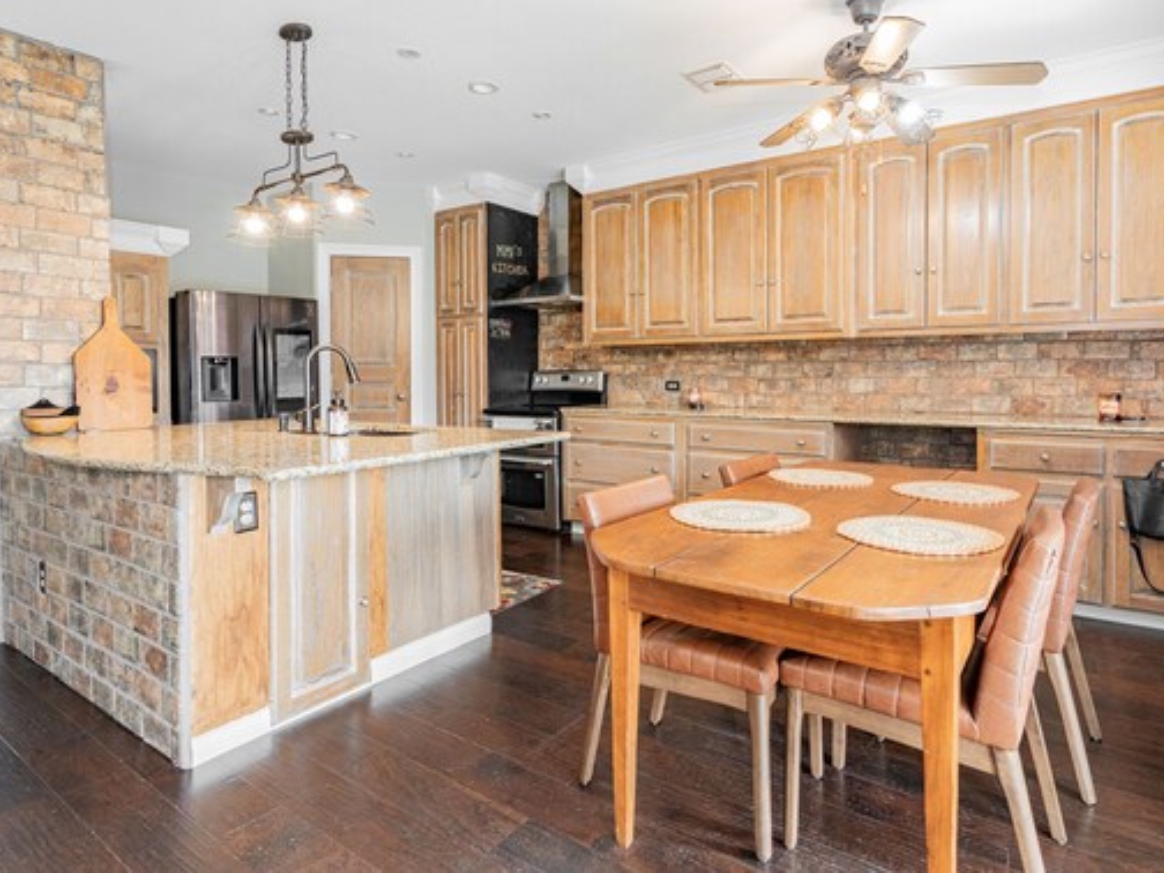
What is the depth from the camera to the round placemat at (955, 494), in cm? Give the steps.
Edge pixels: (892, 488), (1019, 498)
True span parallel to the image plane ≈ 39.8 cm
Apparent span = √((1019 − 892)² + (498 − 488)²) = 127 px
Focal length ≈ 710 px
Depth = focal length × true span / apparent span = 710 × 39.8 / 127 = 222.5 cm
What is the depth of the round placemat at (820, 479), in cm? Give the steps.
Edge pixels: (767, 474), (873, 481)
True span parallel to the image plane ≈ 37.3 cm
Apparent span = √((873 − 767)² + (481 − 474)²) = 106 px
Depth = focal length × true span / apparent span = 710 × 37.3 / 106 = 249.8 cm
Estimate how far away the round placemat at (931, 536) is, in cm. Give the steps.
Edge pixels: (837, 526), (1003, 545)
True span parallel to the image plane ≈ 39.2 cm
Apparent span = √((1003 − 837)² + (545 − 526)²) = 167 px
Depth = focal length × true span / apparent span = 710 × 39.2 / 167 = 166.7 cm
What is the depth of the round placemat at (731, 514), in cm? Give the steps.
Edge pixels: (669, 512), (810, 518)
True span parallel to the image plane ≈ 37.4 cm
Apparent span = √((810 − 669)² + (518 − 512)²) = 141 px
Depth = focal length × true span / apparent span = 710 × 37.4 / 141 = 188.3 cm
